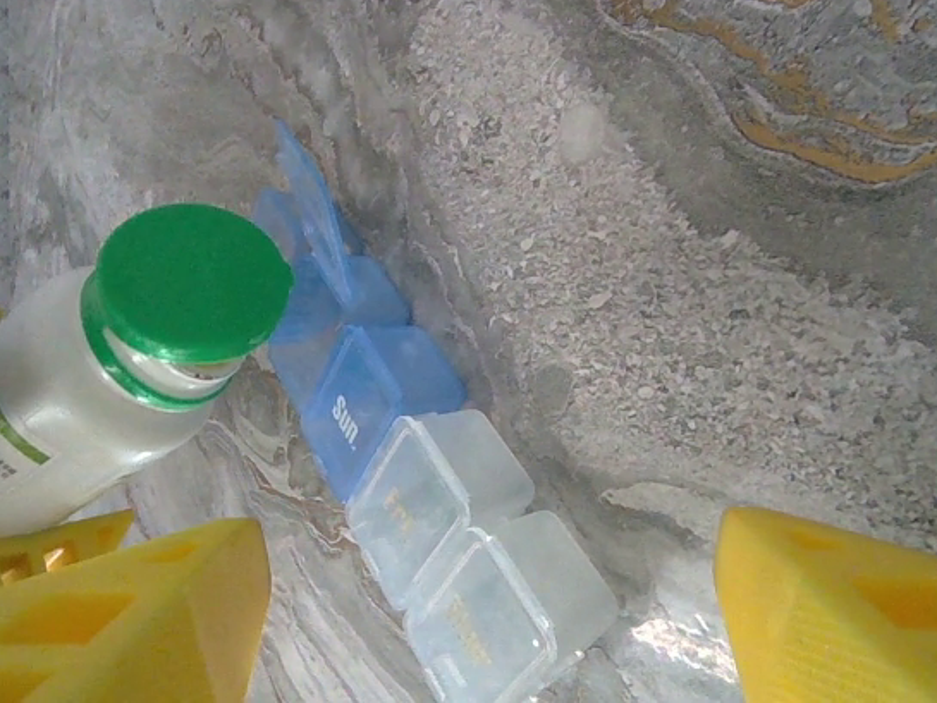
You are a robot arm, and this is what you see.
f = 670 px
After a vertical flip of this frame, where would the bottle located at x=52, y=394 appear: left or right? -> left
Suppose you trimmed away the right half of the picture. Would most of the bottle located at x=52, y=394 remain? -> yes
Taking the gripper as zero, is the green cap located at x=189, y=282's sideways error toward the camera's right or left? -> left
